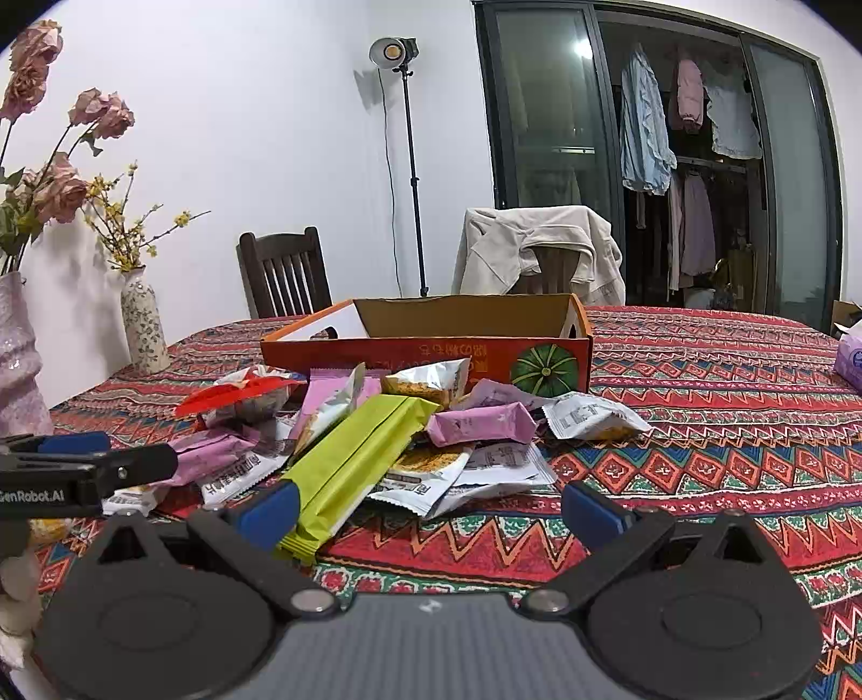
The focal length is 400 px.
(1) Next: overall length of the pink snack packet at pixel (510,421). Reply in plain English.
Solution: About 6.9 centimetres.
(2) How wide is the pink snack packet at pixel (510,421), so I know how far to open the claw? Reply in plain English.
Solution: Just about 2.1 centimetres.
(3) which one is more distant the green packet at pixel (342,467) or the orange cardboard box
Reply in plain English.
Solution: The farther one is the orange cardboard box.
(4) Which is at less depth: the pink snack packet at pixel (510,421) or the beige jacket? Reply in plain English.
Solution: The pink snack packet is nearer.
